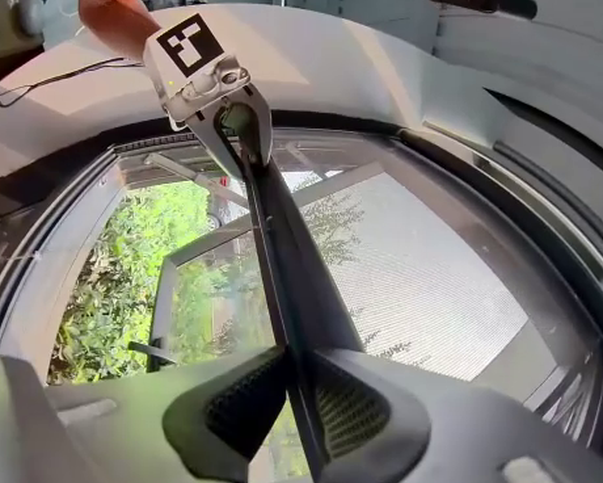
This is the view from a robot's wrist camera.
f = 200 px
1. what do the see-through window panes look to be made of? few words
Clear glass
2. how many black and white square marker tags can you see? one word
One
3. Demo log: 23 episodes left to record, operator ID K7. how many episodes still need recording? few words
23 episodes
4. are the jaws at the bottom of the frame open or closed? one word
Closed
5. I wonder if the surface at x=249, y=100 is further away from the camera than the bar at x=273, y=242. (yes/no)
yes
